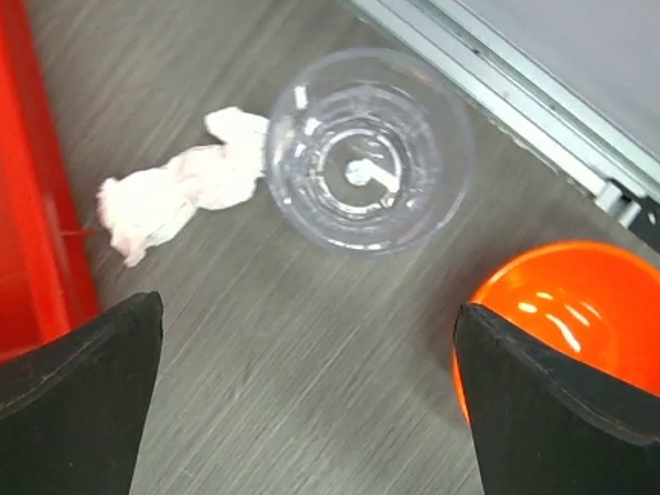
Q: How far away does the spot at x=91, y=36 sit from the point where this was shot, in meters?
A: Depth: 0.324 m.
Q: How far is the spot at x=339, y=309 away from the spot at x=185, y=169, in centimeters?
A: roughly 11.1 cm
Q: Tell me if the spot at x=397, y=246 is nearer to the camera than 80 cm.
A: Yep.
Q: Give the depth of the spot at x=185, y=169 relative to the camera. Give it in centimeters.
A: Somewhere near 31.5 cm.
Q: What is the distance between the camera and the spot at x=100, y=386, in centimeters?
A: 10.8 cm or so.
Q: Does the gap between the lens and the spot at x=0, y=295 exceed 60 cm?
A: Nope.
